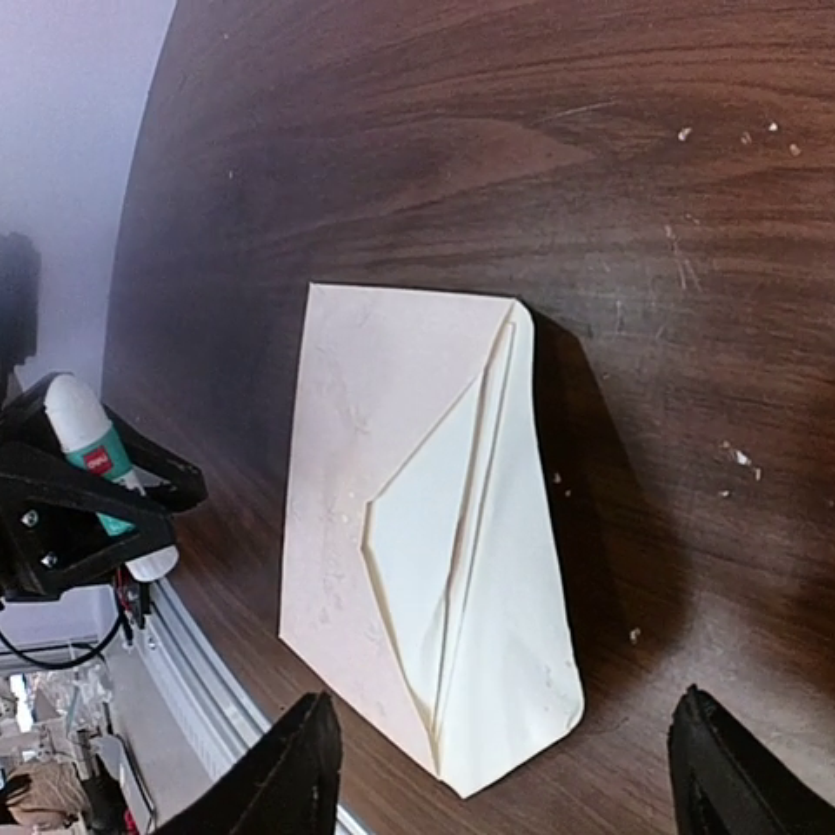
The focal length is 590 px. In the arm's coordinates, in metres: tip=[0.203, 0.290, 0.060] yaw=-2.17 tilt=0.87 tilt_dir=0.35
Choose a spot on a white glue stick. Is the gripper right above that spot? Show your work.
White glue stick: pixel (91, 442)
Where the gripper would land: (653, 650)
Offset right in the picture: about -0.167 m
Offset up in the picture: about 0.051 m
Picture right, in the arm's axes = (cos(yaw), sin(yaw)) = (cos(-2.17), sin(-2.17)) = (-0.564, -0.826)
Picture up, in the arm's axes = (-sin(yaw), cos(yaw)) = (0.826, -0.564)
Move = offset right * picture right + offset up * picture up = -0.167 * (-0.564, -0.826) + 0.051 * (0.826, -0.564) = (0.136, 0.109) m
New position = tip + move = (0.203, 0.290) + (0.136, 0.109) = (0.339, 0.399) m
Distance to move = sqrt(0.136^2 + 0.109^2) = 0.174 m
Lined up (within 0.02 m)? 0.174 >= 0.02, so no
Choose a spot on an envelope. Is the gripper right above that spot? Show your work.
Envelope: pixel (423, 595)
Where the gripper would land: (653, 650)
Offset right in the picture: about -0.081 m
Offset up in the picture: about 0.002 m
Picture right, in the arm's axes = (cos(yaw), sin(yaw)) = (cos(-2.17), sin(-2.17)) = (-0.564, -0.826)
Picture up, in the arm's axes = (-sin(yaw), cos(yaw)) = (0.826, -0.564)
Move = offset right * picture right + offset up * picture up = -0.081 * (-0.564, -0.826) + 0.002 * (0.826, -0.564) = (0.047, 0.066) m
New position = tip + move = (0.203, 0.290) + (0.047, 0.066) = (0.250, 0.356) m
Distance to move = sqrt(0.047^2 + 0.066^2) = 0.081 m
Lined up (within 0.02 m)? 0.081 >= 0.02, so no
